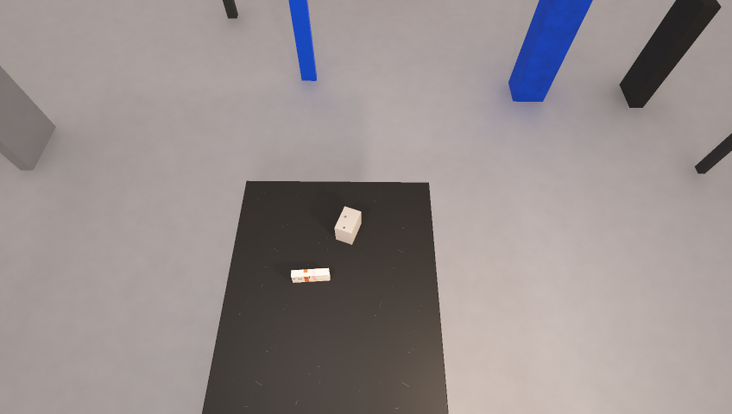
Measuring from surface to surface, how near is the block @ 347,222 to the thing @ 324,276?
10.2 cm
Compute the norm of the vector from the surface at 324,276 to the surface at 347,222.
15.8 cm
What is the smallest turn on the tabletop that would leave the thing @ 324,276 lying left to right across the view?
4°
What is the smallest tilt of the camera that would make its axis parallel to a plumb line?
31°
